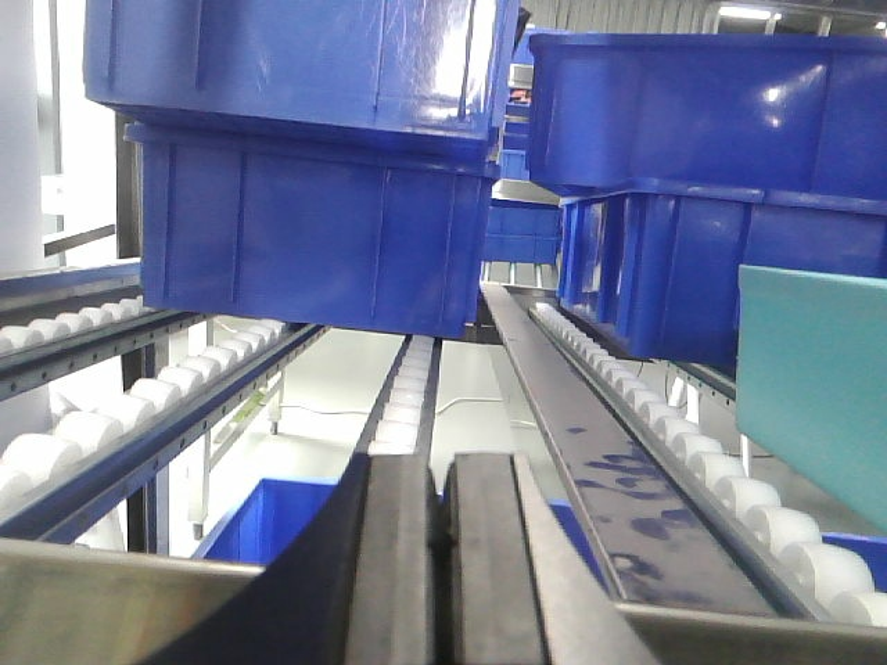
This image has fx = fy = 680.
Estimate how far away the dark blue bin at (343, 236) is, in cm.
63.8
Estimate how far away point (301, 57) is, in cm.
55.2
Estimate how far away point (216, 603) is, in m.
0.18
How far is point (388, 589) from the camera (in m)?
0.07
